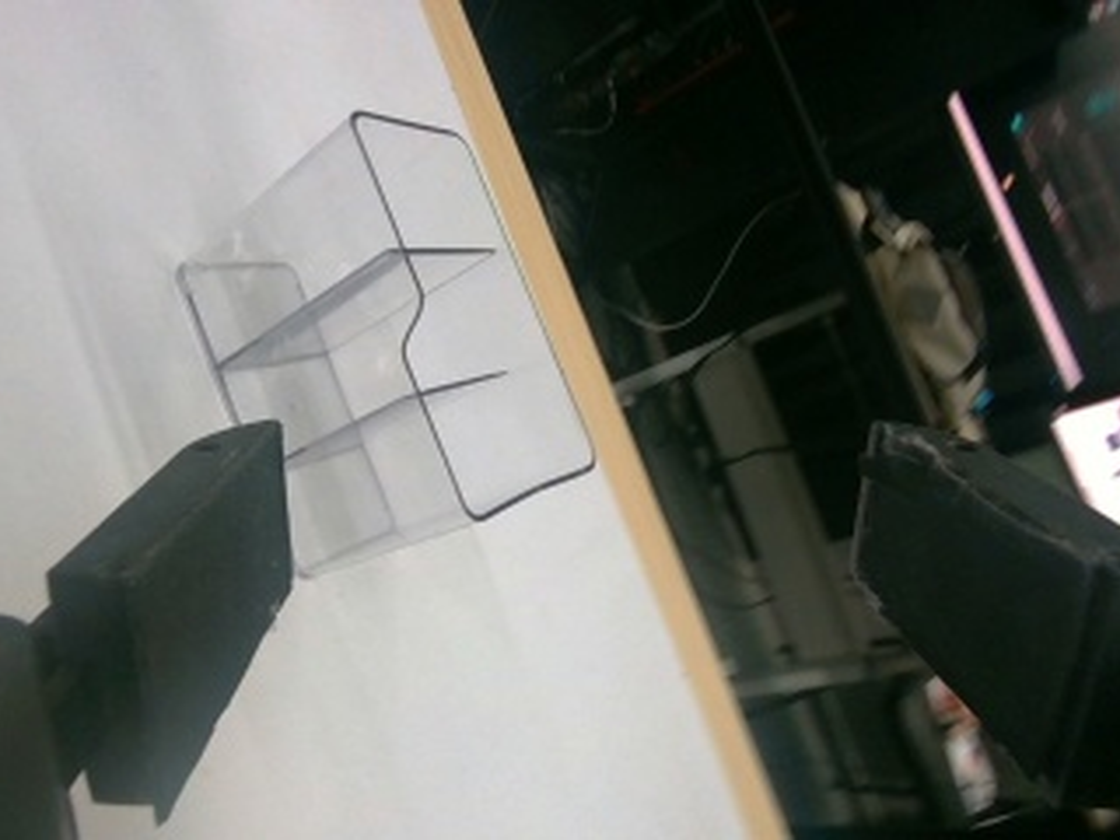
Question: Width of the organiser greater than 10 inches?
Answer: no

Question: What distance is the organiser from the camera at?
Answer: 9.1 inches

